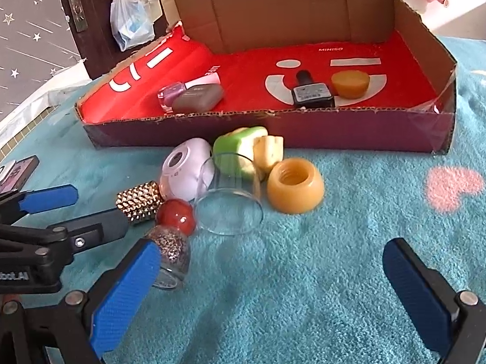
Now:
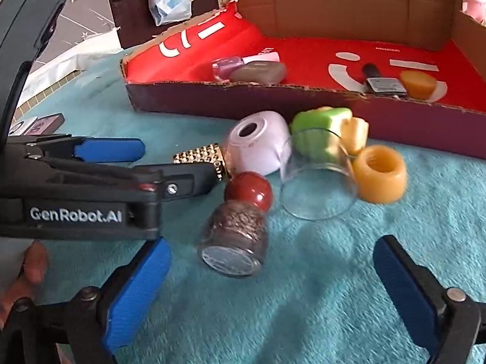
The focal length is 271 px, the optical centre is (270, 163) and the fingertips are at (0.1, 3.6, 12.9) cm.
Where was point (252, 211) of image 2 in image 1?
[171, 234]
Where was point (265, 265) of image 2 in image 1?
[188, 279]
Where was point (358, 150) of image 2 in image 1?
[270, 166]
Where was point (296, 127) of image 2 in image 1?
[215, 152]
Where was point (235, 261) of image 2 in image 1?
[163, 277]
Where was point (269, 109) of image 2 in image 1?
[196, 136]
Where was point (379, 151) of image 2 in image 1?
[292, 163]
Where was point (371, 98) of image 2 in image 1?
[279, 113]
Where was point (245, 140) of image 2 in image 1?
[173, 170]
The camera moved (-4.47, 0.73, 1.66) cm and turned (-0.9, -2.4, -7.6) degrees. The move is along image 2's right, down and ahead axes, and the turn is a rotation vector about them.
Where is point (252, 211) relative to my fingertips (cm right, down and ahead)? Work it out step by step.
In image 1: (171, 234)
Lens distortion: too large to triangulate
Estimated depth ~ 12.4 cm
Right of the camera = (x - centre x) * depth / focal length = (252 - 270) * 12.4 / 271 = -0.8 cm
Down from the camera = (y - centre y) * depth / focal length = (211 - 163) * 12.4 / 271 = 2.2 cm
From the fingertips = (right, down, depth) - fingertips = (-0.8, 2.2, 12.4) - (0.1, 3.6, 12.9) = (-0.9, -1.4, -0.5) cm
Is that point where the fingertips would close? maybe
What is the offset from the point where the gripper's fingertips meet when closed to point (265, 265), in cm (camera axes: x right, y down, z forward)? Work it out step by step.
In image 1: (188, 279)
Lens distortion: too large to triangulate
Estimated depth ~ 12.5 cm
Right of the camera ~ -0.2 cm
Down from the camera ~ 5.0 cm
From the fingertips = (right, down, depth) - fingertips = (-0.2, 5.0, 12.5) - (0.1, 3.6, 12.9) = (-0.3, 1.4, -0.4) cm
Is that point where the fingertips would close? maybe
